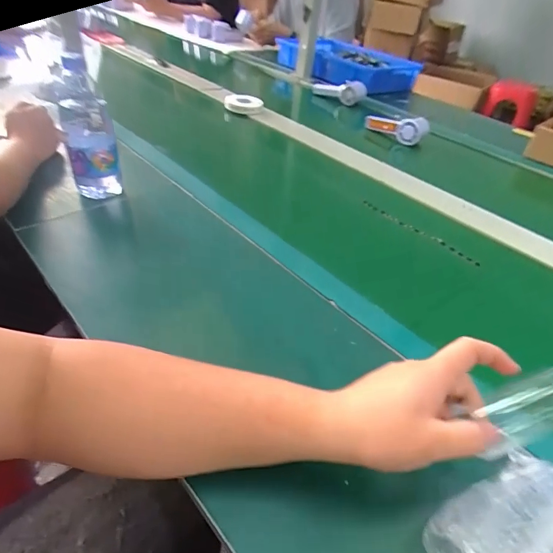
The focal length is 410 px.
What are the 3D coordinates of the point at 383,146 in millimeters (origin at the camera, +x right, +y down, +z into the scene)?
(267, -322, 1015)

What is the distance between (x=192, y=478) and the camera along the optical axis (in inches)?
12.91

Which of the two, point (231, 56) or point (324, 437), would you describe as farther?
point (231, 56)

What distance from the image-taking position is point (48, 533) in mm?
381

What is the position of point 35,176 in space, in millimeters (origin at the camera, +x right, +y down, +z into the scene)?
(-393, -163, 666)

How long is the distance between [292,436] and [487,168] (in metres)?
0.949

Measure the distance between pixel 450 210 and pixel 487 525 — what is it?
23.09 inches

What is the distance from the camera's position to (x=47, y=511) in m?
0.396

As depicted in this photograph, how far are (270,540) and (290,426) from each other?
3.93 inches

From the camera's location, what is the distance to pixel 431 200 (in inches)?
30.98

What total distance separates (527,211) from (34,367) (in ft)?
3.850

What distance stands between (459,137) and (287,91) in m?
0.589

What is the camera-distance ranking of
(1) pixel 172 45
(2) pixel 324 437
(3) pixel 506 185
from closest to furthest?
(2) pixel 324 437 → (3) pixel 506 185 → (1) pixel 172 45

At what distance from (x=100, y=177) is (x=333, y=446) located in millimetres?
499

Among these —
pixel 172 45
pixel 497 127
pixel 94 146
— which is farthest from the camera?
pixel 172 45

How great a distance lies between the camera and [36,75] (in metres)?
0.858

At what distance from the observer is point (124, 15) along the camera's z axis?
171.5 cm

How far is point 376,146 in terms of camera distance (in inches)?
39.69

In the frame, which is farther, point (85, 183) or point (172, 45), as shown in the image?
point (172, 45)

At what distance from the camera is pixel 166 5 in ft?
5.181

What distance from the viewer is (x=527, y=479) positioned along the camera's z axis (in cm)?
32.5

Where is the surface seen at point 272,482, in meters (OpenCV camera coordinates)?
(-0.003, 0.173, 0.344)

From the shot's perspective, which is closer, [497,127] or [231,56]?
[497,127]
